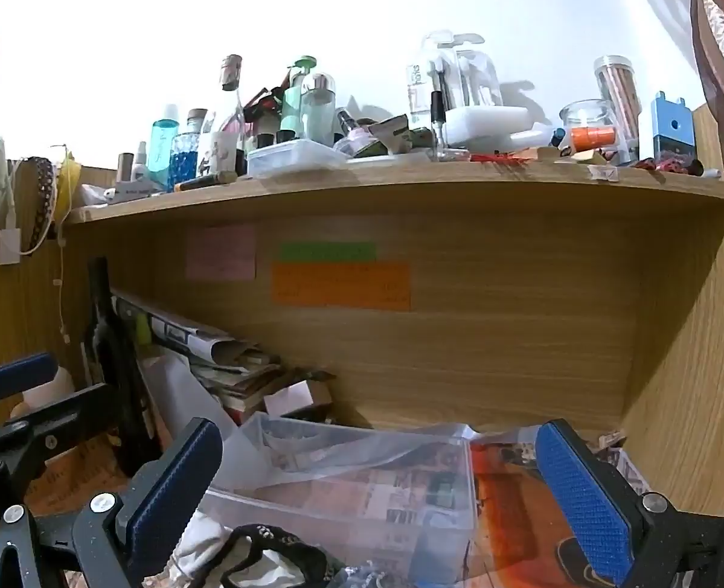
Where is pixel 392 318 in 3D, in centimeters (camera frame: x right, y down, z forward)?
(4.1, 3.3, 49.8)

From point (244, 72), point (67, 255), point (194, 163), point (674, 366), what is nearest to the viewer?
point (674, 366)

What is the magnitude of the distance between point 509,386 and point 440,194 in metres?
0.28

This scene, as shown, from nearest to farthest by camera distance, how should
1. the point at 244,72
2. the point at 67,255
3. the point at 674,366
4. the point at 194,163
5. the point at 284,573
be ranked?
1. the point at 284,573
2. the point at 674,366
3. the point at 194,163
4. the point at 67,255
5. the point at 244,72

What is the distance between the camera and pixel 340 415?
0.54m

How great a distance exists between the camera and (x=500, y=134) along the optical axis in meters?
0.29

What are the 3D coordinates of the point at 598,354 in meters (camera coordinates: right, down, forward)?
(0.309, 0.075, 0.414)

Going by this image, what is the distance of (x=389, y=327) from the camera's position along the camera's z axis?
0.50 meters

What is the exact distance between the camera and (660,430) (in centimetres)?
28.7

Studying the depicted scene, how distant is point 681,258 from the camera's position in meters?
0.28

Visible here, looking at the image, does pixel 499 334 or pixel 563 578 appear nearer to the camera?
pixel 563 578

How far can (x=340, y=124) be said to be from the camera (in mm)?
406

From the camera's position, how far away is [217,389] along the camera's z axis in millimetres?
456

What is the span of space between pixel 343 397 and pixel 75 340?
0.42 meters

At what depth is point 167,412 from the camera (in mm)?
422

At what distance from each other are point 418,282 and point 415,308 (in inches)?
1.39

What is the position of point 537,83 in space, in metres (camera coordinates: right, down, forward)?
(0.236, -0.297, 0.417)

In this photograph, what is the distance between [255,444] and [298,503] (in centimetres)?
9.0

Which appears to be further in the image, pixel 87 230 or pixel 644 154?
pixel 87 230

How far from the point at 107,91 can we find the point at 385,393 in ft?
3.05

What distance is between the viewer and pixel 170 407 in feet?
1.40

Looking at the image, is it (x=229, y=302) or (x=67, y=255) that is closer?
(x=67, y=255)

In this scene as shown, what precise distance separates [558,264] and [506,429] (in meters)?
0.23
